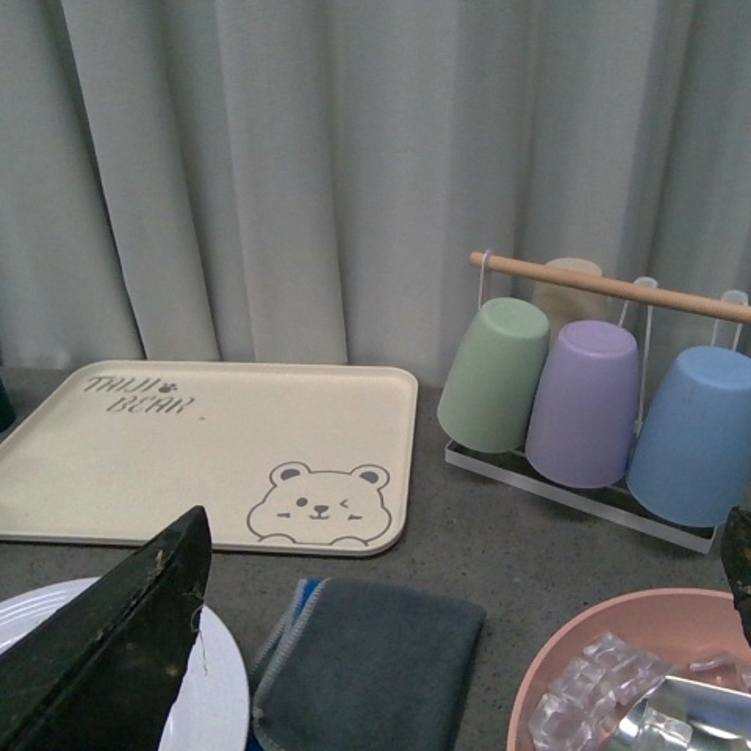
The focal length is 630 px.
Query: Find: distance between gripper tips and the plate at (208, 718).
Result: Roughly 31.1cm.
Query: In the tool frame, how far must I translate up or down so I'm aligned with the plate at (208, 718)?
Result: 26.0cm down.
